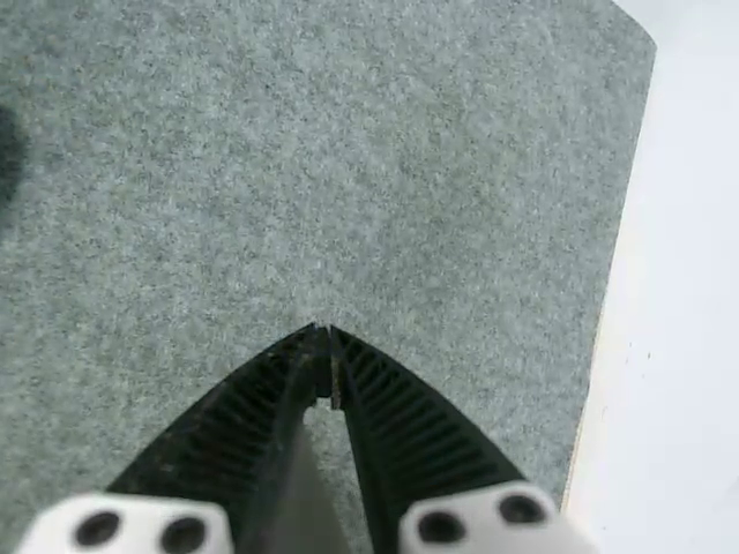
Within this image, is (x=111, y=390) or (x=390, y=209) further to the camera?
(x=390, y=209)

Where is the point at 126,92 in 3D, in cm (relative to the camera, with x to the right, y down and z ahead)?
(-10.7, -8.0, 23.9)

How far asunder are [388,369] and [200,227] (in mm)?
169

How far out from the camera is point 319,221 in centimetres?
28.7

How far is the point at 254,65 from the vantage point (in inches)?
10.51

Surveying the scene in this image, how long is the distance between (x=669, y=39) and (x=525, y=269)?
24.8cm

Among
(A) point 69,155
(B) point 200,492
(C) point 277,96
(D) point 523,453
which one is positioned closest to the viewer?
(B) point 200,492

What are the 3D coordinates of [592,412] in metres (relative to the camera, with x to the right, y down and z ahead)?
(0.183, 0.114, 0.421)

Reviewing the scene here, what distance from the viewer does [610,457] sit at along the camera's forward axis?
406mm

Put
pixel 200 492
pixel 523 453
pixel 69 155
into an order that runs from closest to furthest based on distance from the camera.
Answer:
1. pixel 200 492
2. pixel 69 155
3. pixel 523 453

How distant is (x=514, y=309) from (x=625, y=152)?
6.51 inches

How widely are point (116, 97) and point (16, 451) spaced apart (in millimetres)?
159

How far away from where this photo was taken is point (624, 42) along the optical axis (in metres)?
0.415

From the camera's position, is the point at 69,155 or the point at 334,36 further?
the point at 334,36

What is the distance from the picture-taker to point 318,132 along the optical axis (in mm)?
285

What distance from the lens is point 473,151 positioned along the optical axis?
34.1cm

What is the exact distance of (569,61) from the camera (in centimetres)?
38.5

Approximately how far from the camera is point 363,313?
30.2 centimetres

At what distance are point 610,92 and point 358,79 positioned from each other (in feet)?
0.732

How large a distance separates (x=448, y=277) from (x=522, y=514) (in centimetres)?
25.7

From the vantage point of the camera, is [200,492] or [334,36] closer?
[200,492]

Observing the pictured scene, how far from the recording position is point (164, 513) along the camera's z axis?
74 mm

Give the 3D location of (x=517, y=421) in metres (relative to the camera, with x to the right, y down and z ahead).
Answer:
(0.108, 0.106, 0.367)
